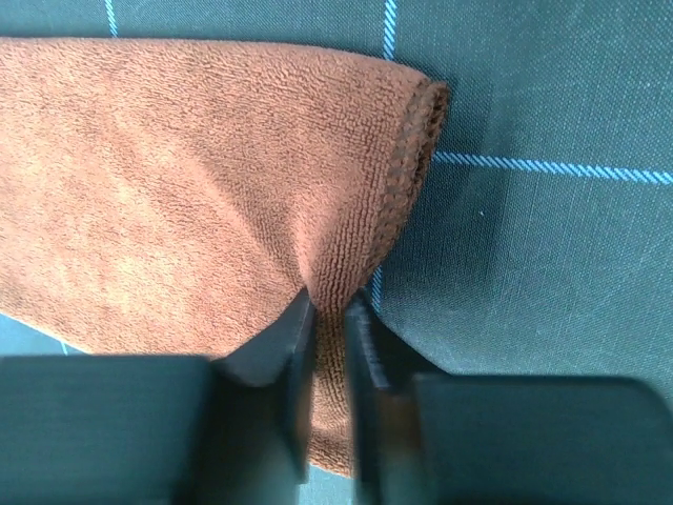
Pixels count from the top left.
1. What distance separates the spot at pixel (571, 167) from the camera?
10.6 centimeters, roughly.
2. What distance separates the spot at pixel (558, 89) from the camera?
10.1 centimeters, roughly.
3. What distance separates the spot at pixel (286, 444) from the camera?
6.7 centimeters, roughly.
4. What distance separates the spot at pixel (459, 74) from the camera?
11.0 centimeters, roughly.
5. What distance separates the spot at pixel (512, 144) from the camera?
11.0 centimeters, roughly.
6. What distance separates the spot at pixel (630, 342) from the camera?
11.6 centimeters, roughly.
